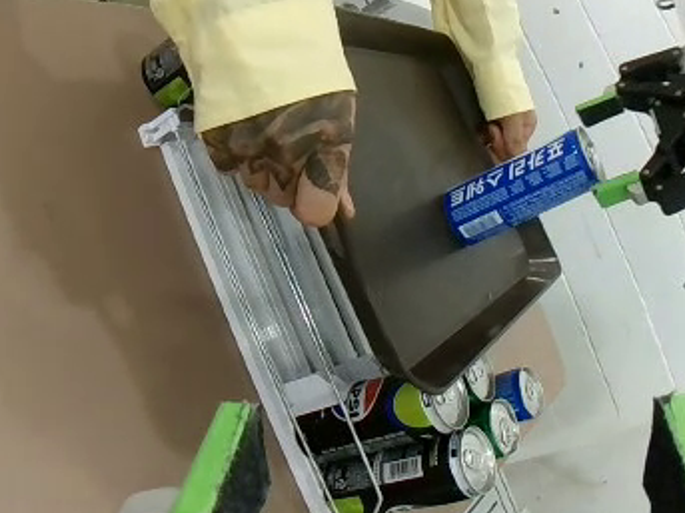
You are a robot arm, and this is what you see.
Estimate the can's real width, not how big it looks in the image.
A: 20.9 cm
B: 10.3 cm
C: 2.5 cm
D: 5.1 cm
D: 5.1 cm
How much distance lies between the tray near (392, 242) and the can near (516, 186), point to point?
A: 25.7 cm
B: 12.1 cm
B: 12.1 cm
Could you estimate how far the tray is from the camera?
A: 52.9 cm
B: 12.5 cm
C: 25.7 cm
A: 52.9 cm
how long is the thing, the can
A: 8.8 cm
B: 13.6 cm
B: 13.6 cm
